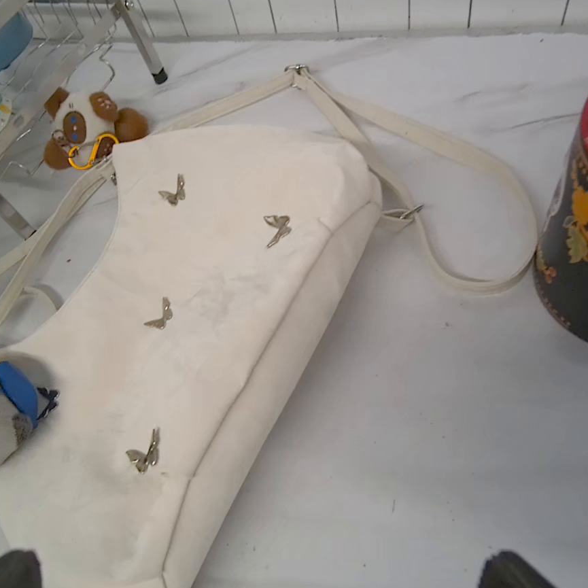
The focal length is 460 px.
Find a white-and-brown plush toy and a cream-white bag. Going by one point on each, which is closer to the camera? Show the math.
White-and-brown plush toy: pixel (85, 115), depth ≈ 47.1 cm
Cream-white bag: pixel (171, 353), depth ≈ 32.2 cm
Depths: 32.2 < 47.1
Answer: cream-white bag
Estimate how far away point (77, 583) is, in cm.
24.1
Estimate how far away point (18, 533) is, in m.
0.279
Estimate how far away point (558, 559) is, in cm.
22.9
